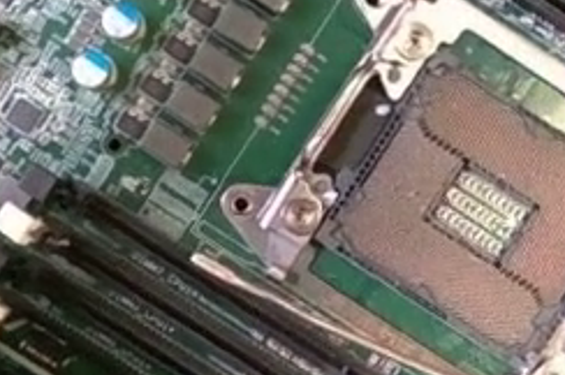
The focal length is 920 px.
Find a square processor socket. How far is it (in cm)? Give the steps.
Position in the image: (480, 209)
Opposite edges: (424, 301), (541, 123)
Apparent size = sqrt((541 - 424)**2 + (301 - 123)**2) = 213 px
Real size ~ 4.8 cm
Depth = focal length * real size / apparent size = 920 * 4.8 / 213 = 20.7 cm
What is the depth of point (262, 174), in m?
0.210
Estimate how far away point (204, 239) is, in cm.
21.2
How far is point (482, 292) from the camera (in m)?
0.209
